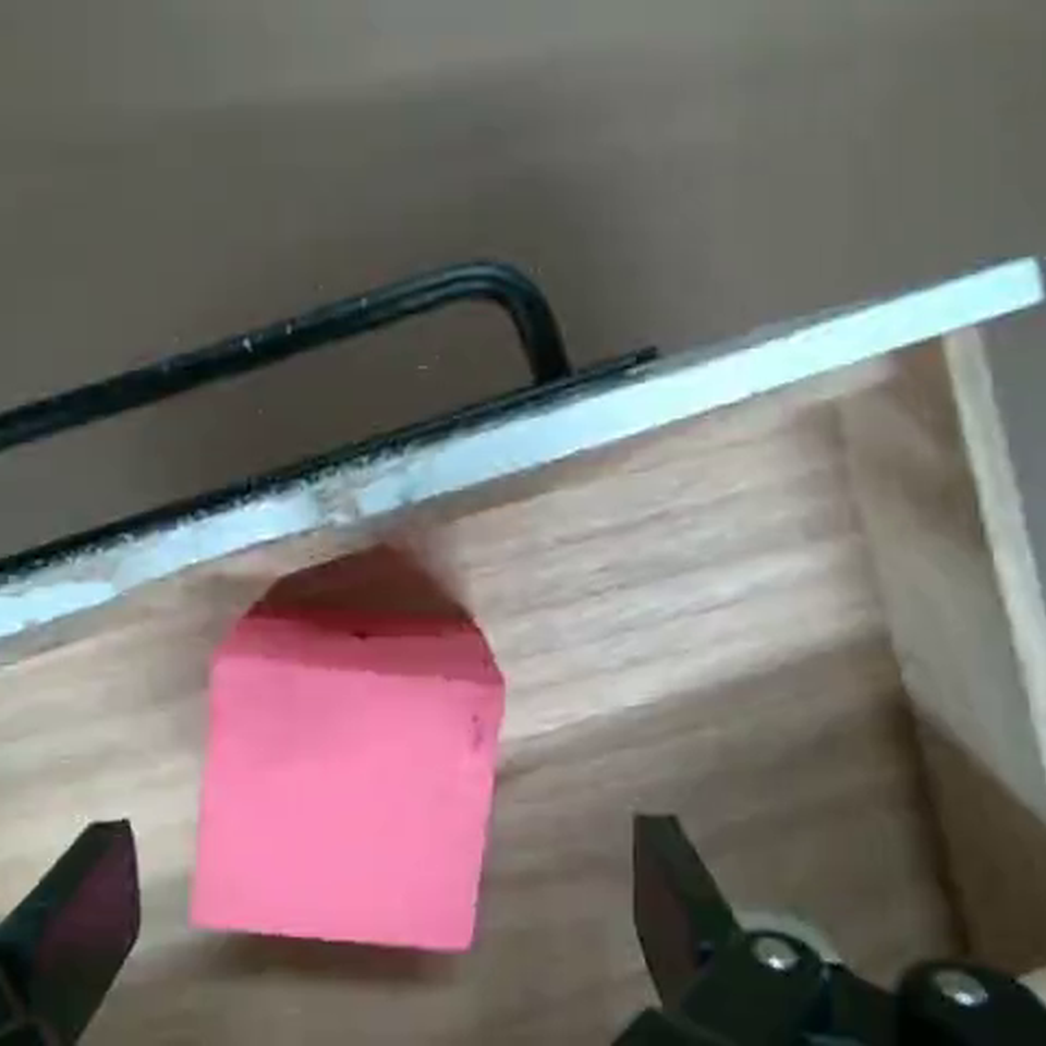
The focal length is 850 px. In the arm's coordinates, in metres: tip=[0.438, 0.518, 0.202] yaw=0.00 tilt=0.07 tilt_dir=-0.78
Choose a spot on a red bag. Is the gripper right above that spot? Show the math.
Red bag: at (349, 742)
Where the gripper would land: (392, 780)
Gap right in the picture ≈ -0.008 m
Gap up in the picture ≈ 0.008 m
Picture right, in the arm's axes = (cos(yaw), sin(yaw)) = (cos(0.00), sin(0.00)) = (1.000, 0.000)
Picture up, in the arm's axes = (-sin(yaw), cos(yaw)) = (0.000, 1.000)
Move = gap right × picture right + gap up × picture up = -0.008 × (1.000, 0.000) + 0.008 × (0.000, 1.000) = (-0.008, 0.008) m
Target = tip + move = (0.438, 0.518) + (-0.008, 0.008) = (0.430, 0.526) m
Length of the move = √((-0.008)² + 0.008²) = 0.011 m
Lined up (within 0.02 m)? 0.011 < 0.02, so yes
